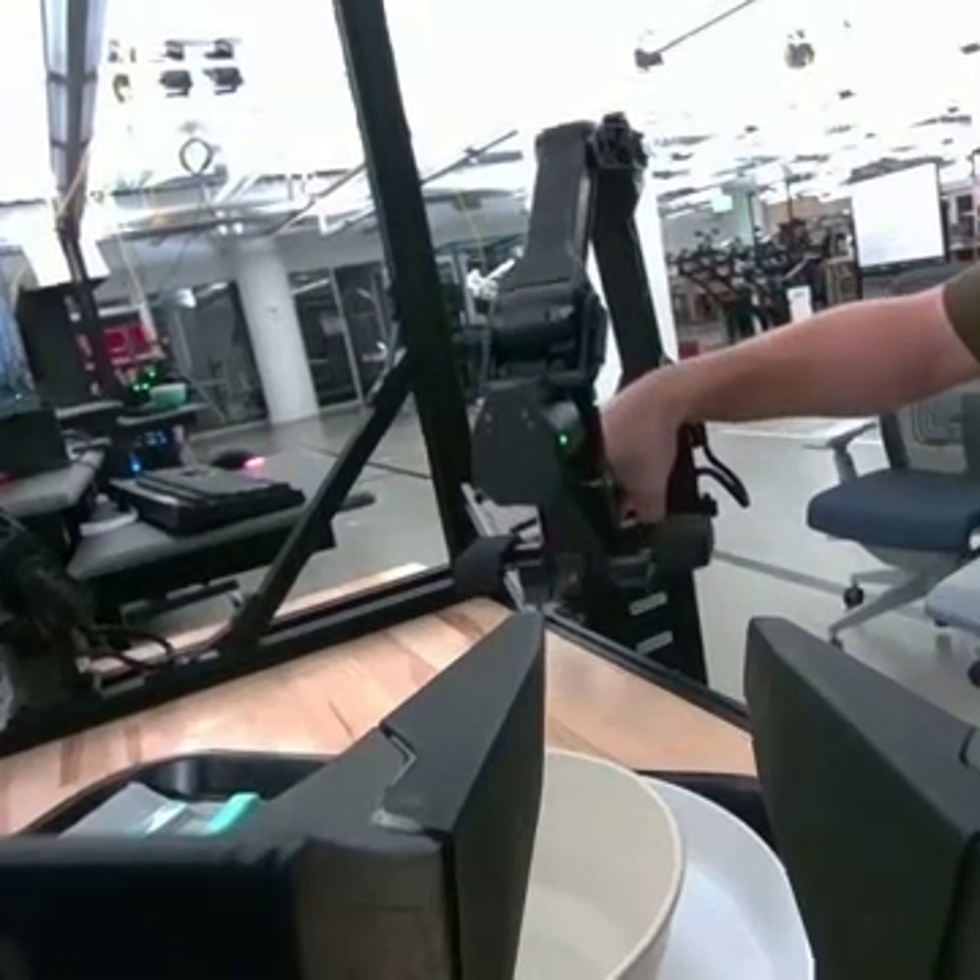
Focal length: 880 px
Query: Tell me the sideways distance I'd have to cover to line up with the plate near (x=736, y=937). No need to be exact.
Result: 0.06 m right
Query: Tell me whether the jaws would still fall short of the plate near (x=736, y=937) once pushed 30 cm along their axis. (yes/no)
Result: no
